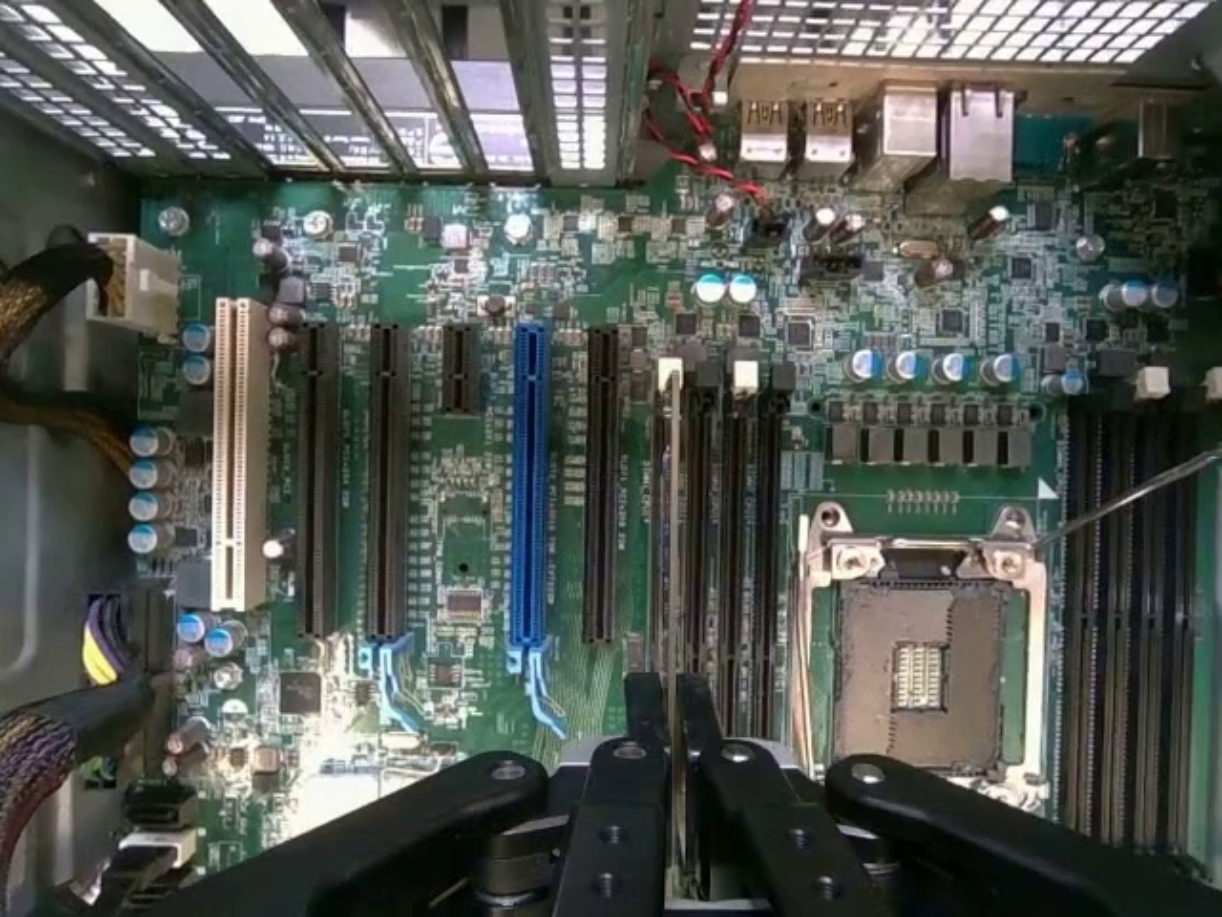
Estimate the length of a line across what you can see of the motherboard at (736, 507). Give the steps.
Actual span ≈ 27.2 cm
Endpoints: (133, 528), (1067, 497)
Span in the image = √((1067 − 133)² + (528 − 497)²) = 935 px
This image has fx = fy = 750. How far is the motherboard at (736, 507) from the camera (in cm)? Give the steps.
Depth = focal length × actual span / span in the image = 750 × 27.2 / 935 = 21.8 cm
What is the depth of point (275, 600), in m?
0.22
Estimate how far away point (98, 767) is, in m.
0.19
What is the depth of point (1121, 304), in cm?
21.8
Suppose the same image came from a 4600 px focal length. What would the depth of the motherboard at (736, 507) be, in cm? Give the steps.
Depth = focal length × actual span / span in the image = 4600 × 27.2 / 935 = 133.8 cm
